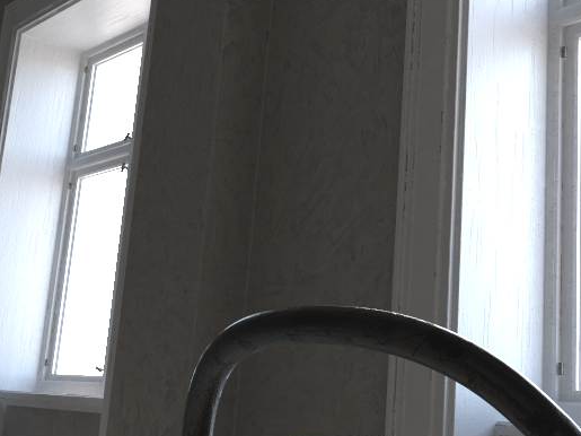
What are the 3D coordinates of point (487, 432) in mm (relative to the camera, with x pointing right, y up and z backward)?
(514, -556, -2654)

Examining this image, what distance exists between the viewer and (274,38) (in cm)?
349

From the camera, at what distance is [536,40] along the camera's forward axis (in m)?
3.00

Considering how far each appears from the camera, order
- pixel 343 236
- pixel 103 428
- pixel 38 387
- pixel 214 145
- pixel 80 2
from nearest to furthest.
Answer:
pixel 343 236, pixel 214 145, pixel 103 428, pixel 80 2, pixel 38 387

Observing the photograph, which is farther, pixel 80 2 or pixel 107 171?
pixel 107 171

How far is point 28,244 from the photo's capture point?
5188 mm

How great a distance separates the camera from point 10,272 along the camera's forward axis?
5.11 meters

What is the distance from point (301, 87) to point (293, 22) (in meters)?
0.26

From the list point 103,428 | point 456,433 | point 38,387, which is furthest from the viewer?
point 38,387

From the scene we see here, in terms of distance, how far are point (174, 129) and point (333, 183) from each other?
0.71m

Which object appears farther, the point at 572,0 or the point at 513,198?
the point at 572,0

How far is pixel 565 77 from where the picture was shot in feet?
9.84

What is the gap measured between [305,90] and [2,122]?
2.44m

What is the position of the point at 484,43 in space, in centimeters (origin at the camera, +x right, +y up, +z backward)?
(55, 49, -283)

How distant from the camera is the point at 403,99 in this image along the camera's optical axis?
2.89 meters

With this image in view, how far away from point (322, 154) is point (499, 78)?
2.04 ft

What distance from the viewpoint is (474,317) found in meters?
2.67

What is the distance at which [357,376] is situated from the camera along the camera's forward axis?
287 centimetres

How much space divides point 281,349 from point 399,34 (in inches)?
40.8

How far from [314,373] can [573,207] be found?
0.90m

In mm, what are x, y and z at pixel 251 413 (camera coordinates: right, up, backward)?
(-126, -620, -3200)

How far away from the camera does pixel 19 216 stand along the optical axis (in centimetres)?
517

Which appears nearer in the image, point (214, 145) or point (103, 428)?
point (214, 145)
